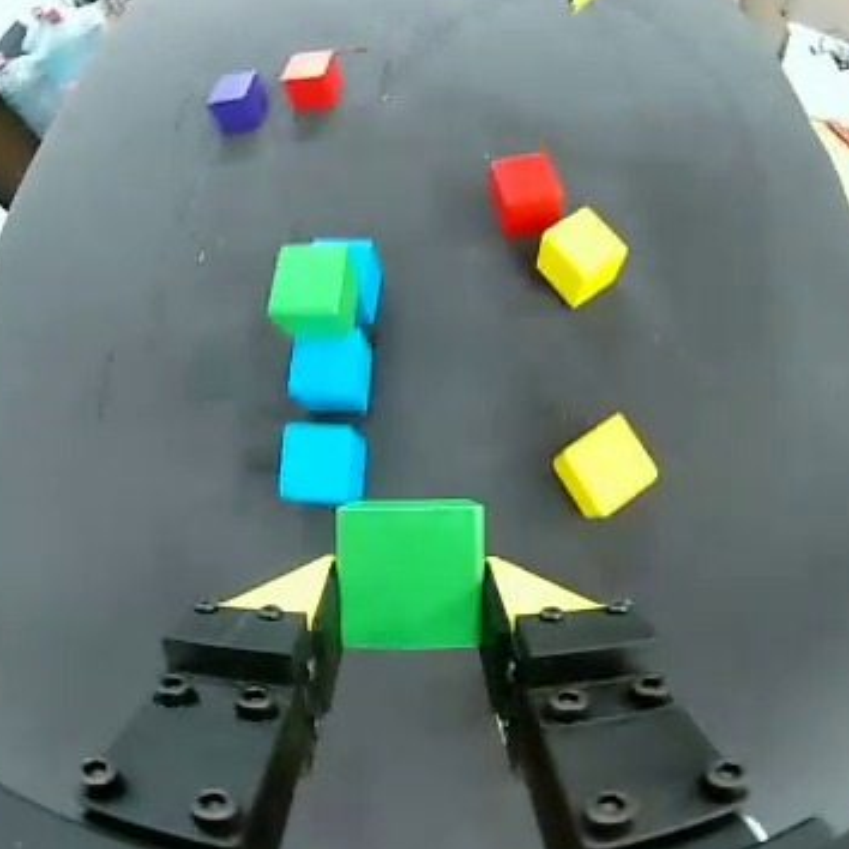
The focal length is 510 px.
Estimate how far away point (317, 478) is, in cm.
20.6
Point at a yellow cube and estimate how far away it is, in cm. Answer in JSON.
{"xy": [607, 468], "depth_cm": 19.0}
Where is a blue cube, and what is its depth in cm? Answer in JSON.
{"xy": [320, 452], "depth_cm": 21.0}
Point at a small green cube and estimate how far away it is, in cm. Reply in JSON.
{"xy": [315, 296], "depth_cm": 19.7}
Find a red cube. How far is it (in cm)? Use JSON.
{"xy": [526, 188], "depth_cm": 23.7}
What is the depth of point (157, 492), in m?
0.241
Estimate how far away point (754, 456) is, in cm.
20.9
